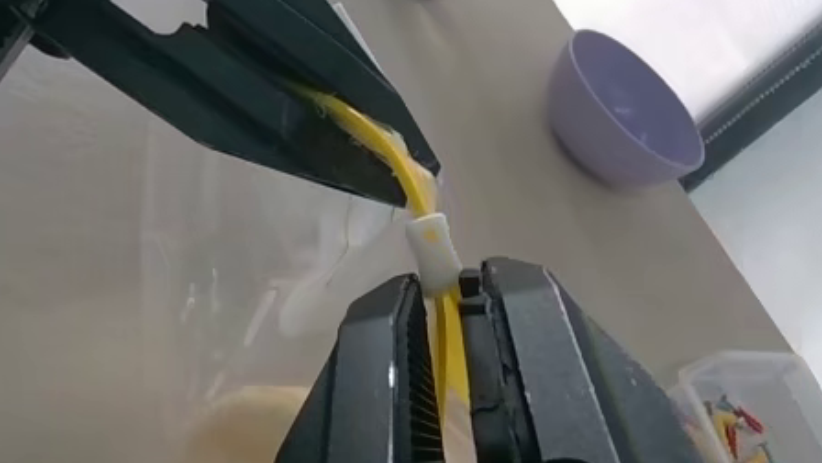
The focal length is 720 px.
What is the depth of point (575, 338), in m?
0.073
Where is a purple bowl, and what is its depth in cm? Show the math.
Pixel: (604, 136)
Endpoints: (556, 64), (681, 174)
Size in pixels = sqrt((681 - 556)^2 + (174 - 64)^2) = 167 px
Real size ≈ 12.4 cm
Depth = focal length * real size / size in pixels = 720 * 12.4 / 167 = 53.5 cm
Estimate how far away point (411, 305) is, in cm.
8.8
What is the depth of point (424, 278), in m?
0.099
